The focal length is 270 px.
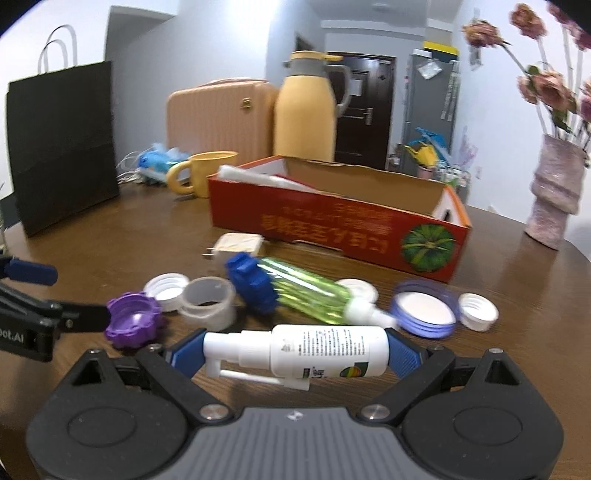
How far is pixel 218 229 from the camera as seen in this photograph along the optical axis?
367 mm

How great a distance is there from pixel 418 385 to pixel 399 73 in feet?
15.83

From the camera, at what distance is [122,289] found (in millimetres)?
241

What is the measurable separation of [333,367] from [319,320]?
0.10m

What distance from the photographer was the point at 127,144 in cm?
327.2

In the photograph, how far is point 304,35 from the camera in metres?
2.83

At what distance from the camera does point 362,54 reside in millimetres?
3408

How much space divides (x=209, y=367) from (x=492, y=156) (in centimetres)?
181.7

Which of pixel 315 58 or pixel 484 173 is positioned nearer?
pixel 315 58

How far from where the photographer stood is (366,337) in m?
0.12

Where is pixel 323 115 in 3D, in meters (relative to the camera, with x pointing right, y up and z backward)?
(0.057, 0.322, -0.523)

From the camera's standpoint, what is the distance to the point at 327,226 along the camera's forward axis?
304 millimetres

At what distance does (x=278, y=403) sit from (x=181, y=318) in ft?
0.37

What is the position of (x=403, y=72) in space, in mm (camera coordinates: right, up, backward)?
(1704, 3106, -3332)

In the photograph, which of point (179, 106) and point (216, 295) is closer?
point (216, 295)

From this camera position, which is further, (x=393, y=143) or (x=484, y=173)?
(x=393, y=143)

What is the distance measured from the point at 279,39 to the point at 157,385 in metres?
3.42

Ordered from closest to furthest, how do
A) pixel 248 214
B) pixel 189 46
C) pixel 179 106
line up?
pixel 248 214, pixel 179 106, pixel 189 46

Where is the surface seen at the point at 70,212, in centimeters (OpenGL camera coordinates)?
(-47.1, 11.4, -42.1)

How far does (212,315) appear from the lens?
0.19 meters

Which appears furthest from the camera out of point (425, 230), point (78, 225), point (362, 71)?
point (362, 71)

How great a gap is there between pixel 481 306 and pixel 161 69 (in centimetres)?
396.7

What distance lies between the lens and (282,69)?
259.3 cm
